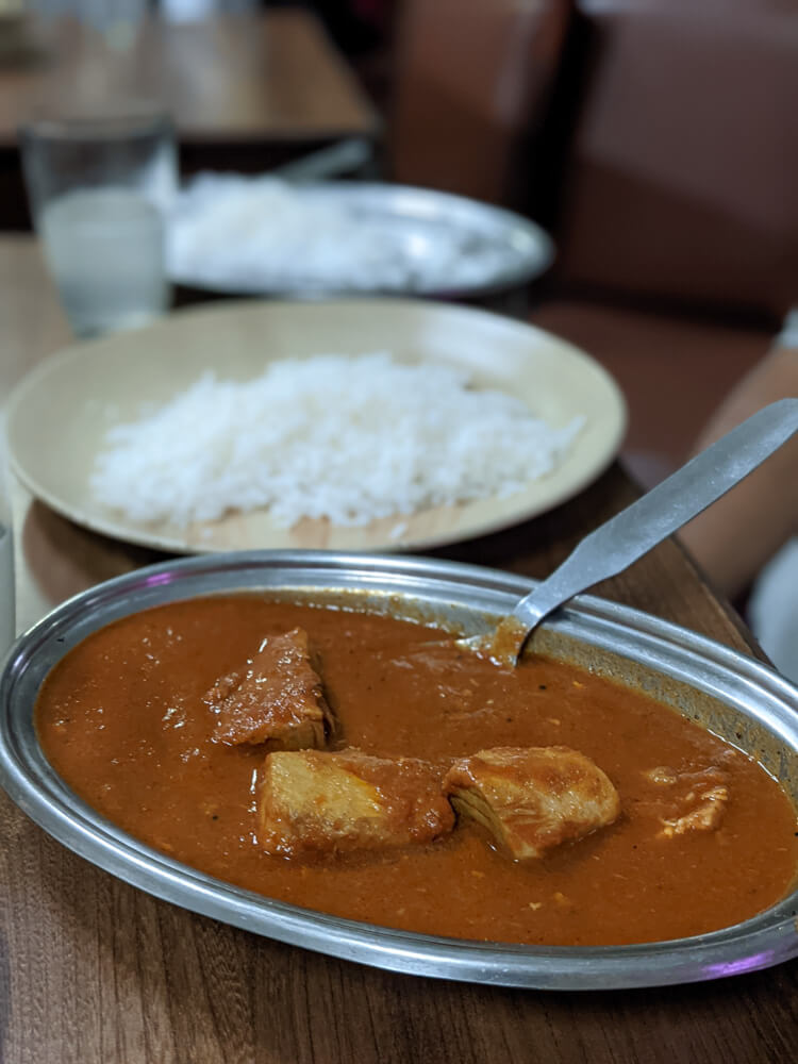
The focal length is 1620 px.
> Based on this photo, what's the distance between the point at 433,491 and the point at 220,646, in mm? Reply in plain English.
The straight-line distance between the point at 433,491 and the point at 220,646 is 148 mm.
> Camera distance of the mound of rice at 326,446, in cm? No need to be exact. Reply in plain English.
The mound of rice at 326,446 lies at roughly 70 cm from the camera.
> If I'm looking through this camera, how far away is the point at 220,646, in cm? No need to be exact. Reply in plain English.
Looking through the camera, the point at 220,646 is about 56 cm away.
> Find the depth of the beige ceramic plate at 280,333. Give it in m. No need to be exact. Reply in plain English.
From where the picture was taken, the beige ceramic plate at 280,333 is about 0.81 m away.
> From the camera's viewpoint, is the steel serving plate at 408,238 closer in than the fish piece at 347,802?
nope
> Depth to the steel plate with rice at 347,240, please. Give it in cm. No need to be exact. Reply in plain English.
The steel plate with rice at 347,240 is at a depth of 94 cm.
